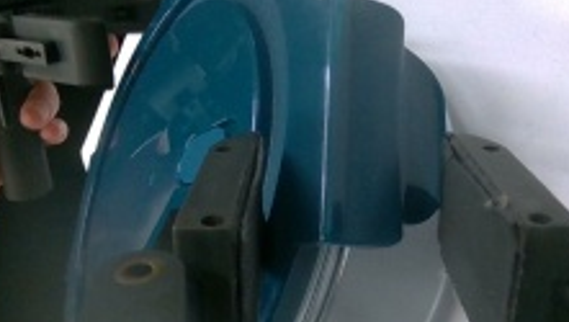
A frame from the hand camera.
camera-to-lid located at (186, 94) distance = 17.4 centimetres
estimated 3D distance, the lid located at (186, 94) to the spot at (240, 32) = 4.7 centimetres
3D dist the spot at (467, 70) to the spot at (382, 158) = 9.4 centimetres
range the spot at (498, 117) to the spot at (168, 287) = 11.7 centimetres
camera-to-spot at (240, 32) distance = 13.3 centimetres
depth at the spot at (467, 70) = 16.5 centimetres
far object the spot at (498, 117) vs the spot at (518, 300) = The spot at (498, 117)
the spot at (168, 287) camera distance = 6.3 centimetres
